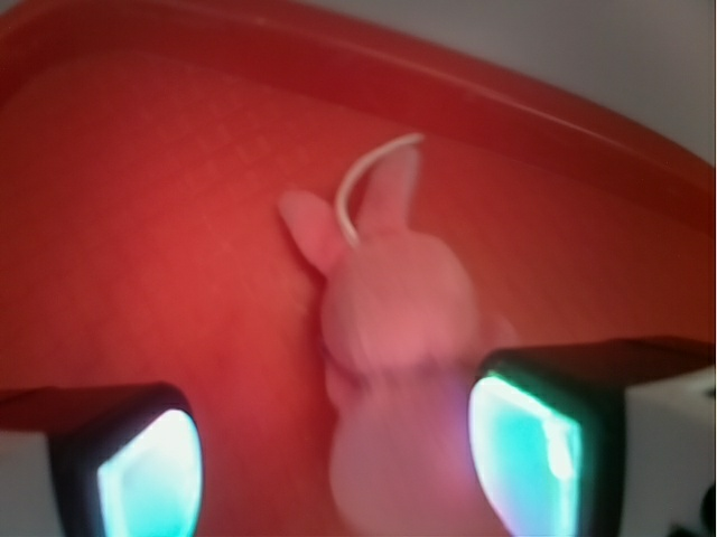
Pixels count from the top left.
<question>Length of the straight line joining the point at (x=659, y=242) and the point at (x=298, y=186)? Measure in cm. No need to be exact.</question>
<answer>12 cm</answer>
<question>What's the length of the vector from the point at (x=219, y=118) to the point at (x=252, y=312)? Measure in cm. No need to be exact.</question>
<answer>6 cm</answer>
<question>How distant is the point at (x=37, y=175) from the point at (x=163, y=78)? Measure in cm. No need to be exact.</question>
<answer>5 cm</answer>
<question>Who's farther from the camera here, the point at (x=252, y=312) or the point at (x=659, y=242)?</question>
<answer>The point at (x=659, y=242)</answer>
<question>Give the depth of the point at (x=298, y=186) relative to the camera. Measure in cm. No need to be exact.</question>
<answer>11 cm</answer>
<question>How far is the point at (x=37, y=175) from where the picture was taken? Measure in cm. No need to be exact.</question>
<answer>10 cm</answer>
